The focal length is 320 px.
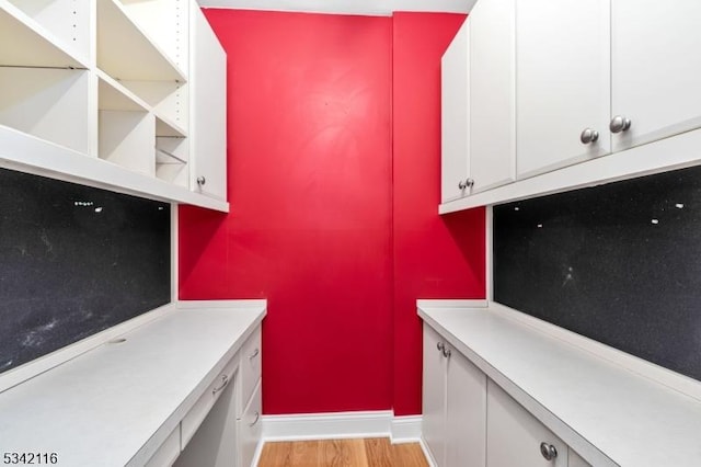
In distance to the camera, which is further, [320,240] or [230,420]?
[320,240]

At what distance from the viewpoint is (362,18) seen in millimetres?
1998

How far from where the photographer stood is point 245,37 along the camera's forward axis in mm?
1949

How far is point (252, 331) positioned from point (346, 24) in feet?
6.20

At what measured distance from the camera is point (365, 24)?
200 centimetres

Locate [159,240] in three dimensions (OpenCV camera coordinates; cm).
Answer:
(-105, 4, 177)

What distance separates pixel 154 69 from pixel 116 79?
219 mm

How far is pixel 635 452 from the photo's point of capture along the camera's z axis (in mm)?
637

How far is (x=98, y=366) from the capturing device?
3.53ft

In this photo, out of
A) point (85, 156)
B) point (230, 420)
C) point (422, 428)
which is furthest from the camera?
point (422, 428)

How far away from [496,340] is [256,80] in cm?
191

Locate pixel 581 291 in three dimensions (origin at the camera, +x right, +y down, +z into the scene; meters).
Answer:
(0.91, 0.23, 1.27)

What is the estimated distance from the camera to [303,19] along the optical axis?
197 cm

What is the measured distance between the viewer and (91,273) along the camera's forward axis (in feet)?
4.12

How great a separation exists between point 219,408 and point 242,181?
1212mm

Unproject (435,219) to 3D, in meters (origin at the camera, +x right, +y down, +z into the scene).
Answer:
(0.52, -0.08, 1.98)

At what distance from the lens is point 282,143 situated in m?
1.97

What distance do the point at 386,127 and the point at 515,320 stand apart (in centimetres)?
132

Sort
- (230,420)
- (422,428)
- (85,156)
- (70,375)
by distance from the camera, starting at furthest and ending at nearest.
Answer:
(422,428), (230,420), (70,375), (85,156)

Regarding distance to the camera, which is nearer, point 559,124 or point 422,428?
point 559,124

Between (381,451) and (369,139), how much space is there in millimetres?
1836

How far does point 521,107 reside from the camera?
114cm
